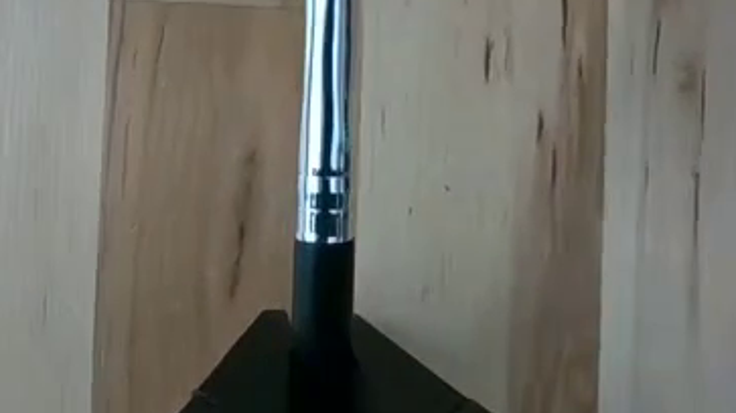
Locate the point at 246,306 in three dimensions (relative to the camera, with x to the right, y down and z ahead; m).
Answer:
(-0.021, 0.017, 0.109)

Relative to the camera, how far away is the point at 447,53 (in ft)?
0.392

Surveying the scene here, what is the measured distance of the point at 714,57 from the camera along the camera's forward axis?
0.426 ft

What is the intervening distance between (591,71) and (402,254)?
0.154 ft

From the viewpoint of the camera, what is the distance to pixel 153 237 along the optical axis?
0.106 m

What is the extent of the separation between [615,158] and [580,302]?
1.03 inches

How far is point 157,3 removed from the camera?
10.9cm

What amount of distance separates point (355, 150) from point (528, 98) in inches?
1.27

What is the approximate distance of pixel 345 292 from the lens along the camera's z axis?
0.086 m

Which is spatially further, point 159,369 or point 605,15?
point 605,15

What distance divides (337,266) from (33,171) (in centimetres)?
5.7

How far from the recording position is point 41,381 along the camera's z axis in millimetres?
101

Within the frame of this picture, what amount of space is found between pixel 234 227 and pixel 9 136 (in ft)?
0.134

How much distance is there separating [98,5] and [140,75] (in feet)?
0.046

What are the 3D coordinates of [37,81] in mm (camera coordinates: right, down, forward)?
(-55, -21, 104)

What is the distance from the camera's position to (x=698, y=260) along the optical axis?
0.127 m

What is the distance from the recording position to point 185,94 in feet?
0.358

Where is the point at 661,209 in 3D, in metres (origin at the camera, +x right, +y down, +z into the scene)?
(0.051, 0.001, 0.126)

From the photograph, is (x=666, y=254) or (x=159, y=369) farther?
(x=666, y=254)

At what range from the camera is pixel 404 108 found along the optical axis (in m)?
0.117
